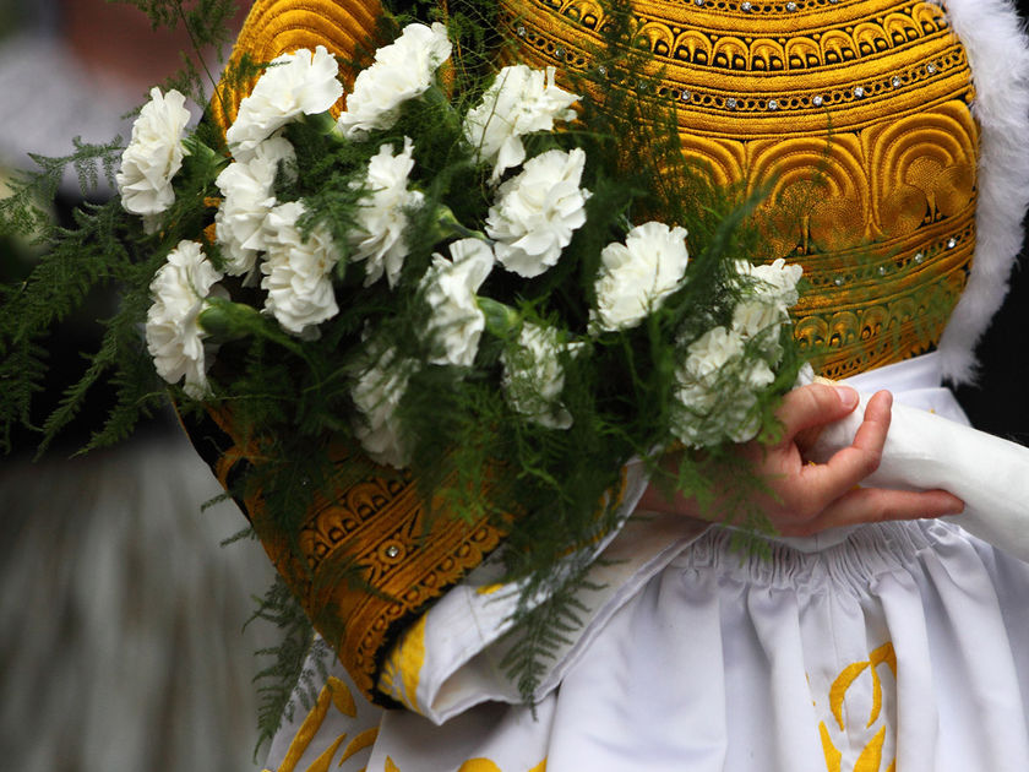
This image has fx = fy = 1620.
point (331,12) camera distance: 790 millimetres
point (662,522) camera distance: 785 millimetres
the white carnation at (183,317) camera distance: 695 millimetres
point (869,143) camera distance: 818 millimetres
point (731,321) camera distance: 712 millimetres
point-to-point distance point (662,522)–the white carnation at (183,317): 243 millimetres
